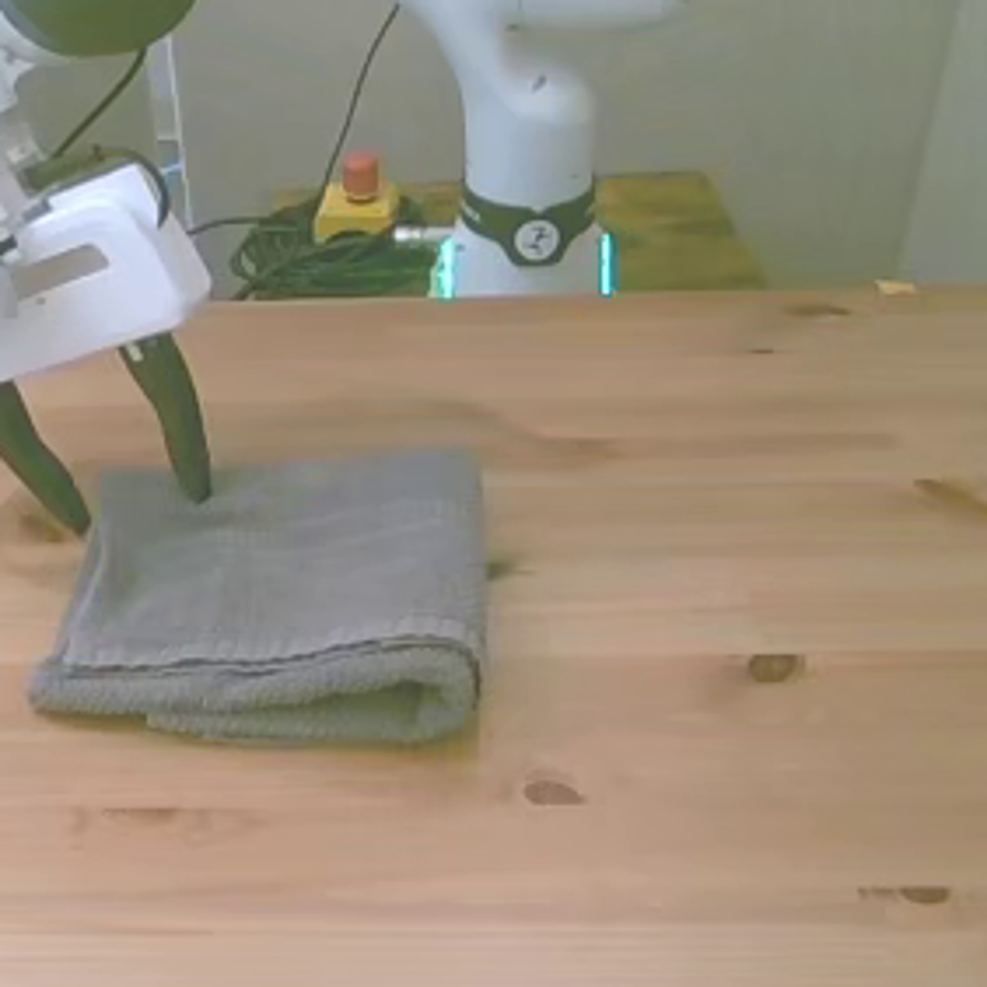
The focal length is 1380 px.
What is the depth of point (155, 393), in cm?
70.4
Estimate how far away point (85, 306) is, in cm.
68.4
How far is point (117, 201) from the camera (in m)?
0.654
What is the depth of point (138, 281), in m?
0.665
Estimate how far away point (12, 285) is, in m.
0.698
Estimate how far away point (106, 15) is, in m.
0.600
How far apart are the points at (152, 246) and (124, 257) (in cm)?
1.5
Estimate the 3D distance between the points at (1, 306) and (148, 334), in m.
0.078
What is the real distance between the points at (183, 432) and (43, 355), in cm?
8.3
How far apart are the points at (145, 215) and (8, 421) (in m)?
0.160
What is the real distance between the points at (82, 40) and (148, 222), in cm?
9.4
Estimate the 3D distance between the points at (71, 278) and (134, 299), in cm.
3.5
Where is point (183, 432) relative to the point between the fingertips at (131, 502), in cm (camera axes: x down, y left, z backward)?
-4.0, -3.3, 3.6
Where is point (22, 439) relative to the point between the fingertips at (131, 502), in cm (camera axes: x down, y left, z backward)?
-3.5, 5.9, 0.6
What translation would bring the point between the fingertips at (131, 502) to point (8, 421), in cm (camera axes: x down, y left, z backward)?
-4.5, 6.5, 1.1
